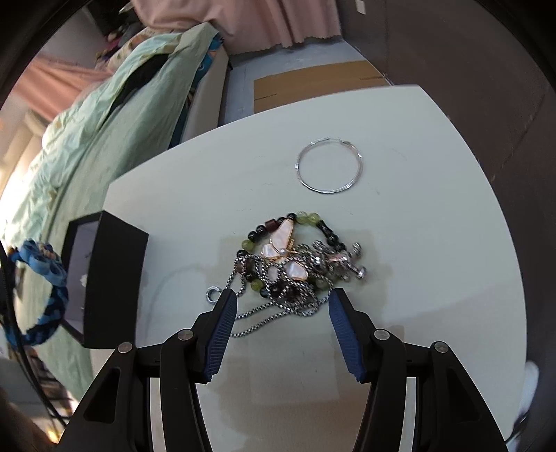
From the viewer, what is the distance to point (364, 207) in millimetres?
134

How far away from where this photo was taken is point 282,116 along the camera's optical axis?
0.597ft

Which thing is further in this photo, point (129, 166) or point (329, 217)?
point (129, 166)

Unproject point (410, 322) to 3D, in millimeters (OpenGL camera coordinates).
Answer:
(76, -49, -103)

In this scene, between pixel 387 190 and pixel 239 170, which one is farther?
pixel 239 170

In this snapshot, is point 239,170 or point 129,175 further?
point 129,175

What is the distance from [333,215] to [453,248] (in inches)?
3.42

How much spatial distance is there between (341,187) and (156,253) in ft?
0.543

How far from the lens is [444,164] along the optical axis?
0.122 meters

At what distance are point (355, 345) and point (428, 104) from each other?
0.219m

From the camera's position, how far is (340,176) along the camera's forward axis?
5.73 inches

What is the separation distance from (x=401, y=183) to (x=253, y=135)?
13.6cm

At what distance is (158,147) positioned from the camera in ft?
1.264

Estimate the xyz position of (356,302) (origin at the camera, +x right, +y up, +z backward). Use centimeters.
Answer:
(4.4, -3.7, -11.8)

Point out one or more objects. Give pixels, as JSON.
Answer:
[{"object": "thin silver hoop", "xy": [329, 164]}, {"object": "small silver clasp ring", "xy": [213, 294]}]

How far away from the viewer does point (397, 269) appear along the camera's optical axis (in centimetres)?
11.6

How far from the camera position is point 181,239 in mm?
168

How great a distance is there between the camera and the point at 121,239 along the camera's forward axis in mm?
148
